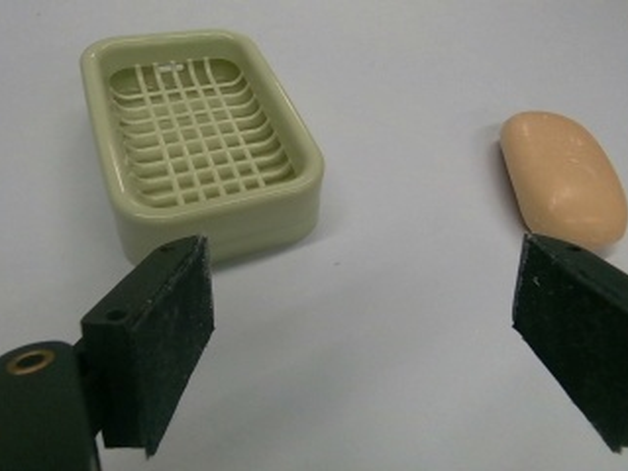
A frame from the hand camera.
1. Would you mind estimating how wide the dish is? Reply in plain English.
Probably around 8.0 centimetres.
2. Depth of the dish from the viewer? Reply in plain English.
I'd estimate 19.3 centimetres.
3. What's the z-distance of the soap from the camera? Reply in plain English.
20.5 centimetres or so.
